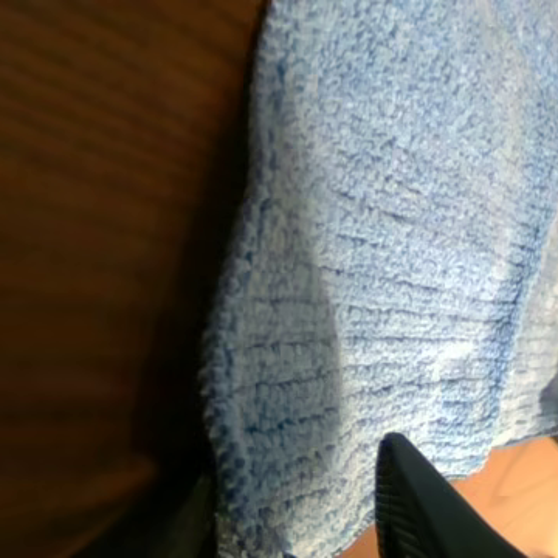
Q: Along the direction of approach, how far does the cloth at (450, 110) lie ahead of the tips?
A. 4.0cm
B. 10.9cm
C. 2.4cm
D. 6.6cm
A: D
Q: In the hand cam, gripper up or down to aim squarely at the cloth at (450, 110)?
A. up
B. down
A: A
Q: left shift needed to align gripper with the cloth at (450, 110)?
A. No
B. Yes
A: A
